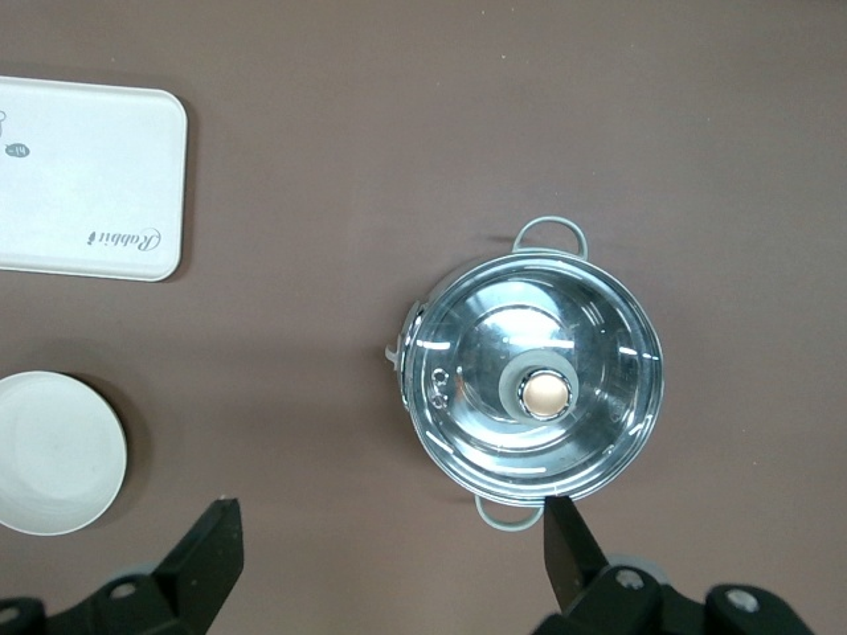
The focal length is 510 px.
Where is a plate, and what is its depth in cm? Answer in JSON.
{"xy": [62, 449], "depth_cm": 62.1}
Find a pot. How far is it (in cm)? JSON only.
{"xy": [527, 360], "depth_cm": 44.2}
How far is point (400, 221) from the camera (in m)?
0.600
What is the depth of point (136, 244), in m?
0.601
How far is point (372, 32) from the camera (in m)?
0.583
